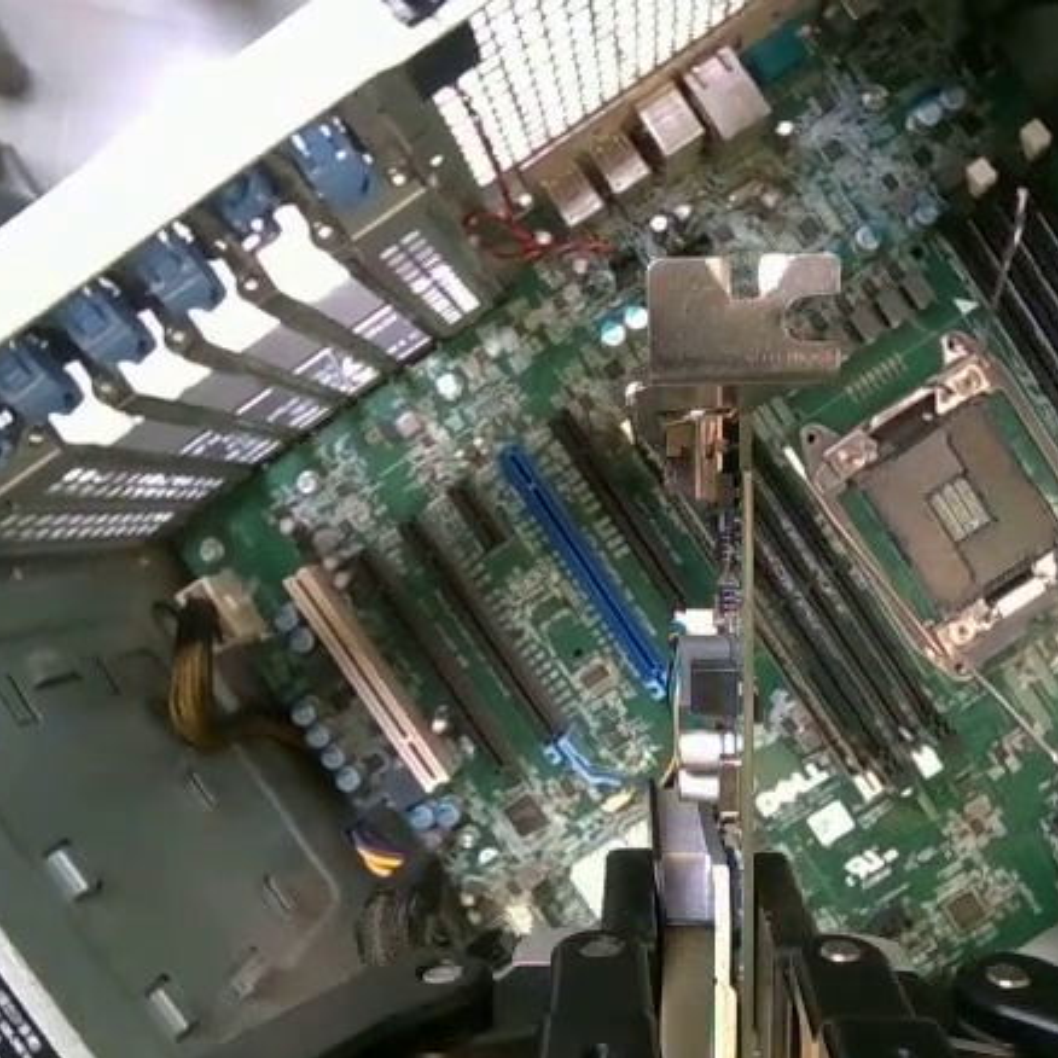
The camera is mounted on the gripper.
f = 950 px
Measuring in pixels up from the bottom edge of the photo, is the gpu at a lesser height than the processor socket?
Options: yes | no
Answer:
yes
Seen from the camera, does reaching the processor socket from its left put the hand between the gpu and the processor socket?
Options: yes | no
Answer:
yes
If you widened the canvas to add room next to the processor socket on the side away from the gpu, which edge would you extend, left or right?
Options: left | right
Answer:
right
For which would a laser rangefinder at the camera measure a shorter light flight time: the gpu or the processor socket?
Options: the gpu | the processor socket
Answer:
the gpu
